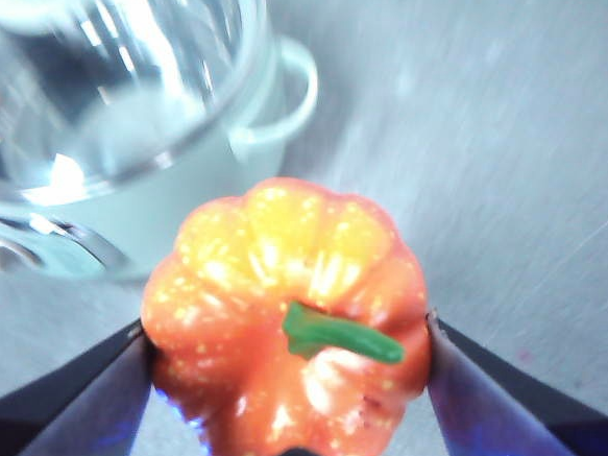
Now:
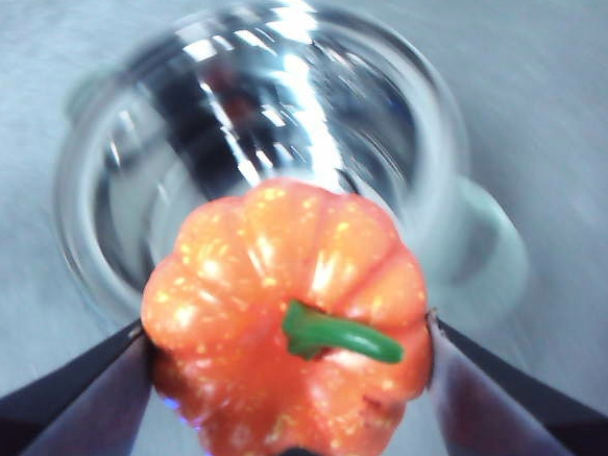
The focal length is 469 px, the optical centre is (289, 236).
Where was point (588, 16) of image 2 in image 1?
out of view
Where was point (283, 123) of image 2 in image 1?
[119, 31]
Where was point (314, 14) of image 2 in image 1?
out of view
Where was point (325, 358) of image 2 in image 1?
moved
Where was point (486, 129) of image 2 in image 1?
[316, 33]
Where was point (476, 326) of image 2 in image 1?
hidden
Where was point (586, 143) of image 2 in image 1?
[398, 36]
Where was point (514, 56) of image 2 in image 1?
out of view
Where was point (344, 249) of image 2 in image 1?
moved
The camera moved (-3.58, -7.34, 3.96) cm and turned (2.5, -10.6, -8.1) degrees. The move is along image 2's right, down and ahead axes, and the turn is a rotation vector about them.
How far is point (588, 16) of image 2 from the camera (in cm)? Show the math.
Match in image 1: out of view, so can't triangulate
Estimated depth ≈ 45.7 cm
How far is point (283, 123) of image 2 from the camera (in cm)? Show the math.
Match in image 1: (119, 31)
Lens distortion: small
Corrected for the turn = (119, 31) rotated by (-2.5, 10.6, 8.1) degrees = (241, 48)
Disparity in y = 48 − 123 = -75 px
Pixels from centre = 48 − 236 = -188 px
Depth = (focal length × move down − pixels from centre × move ahead) / disparity = (469 × (-7.34) − (-188) × 3.96) / (-75) = (-3442.46 − (-744.48)) / (-75) = -2697.98 / (-75) = 36.0 cm
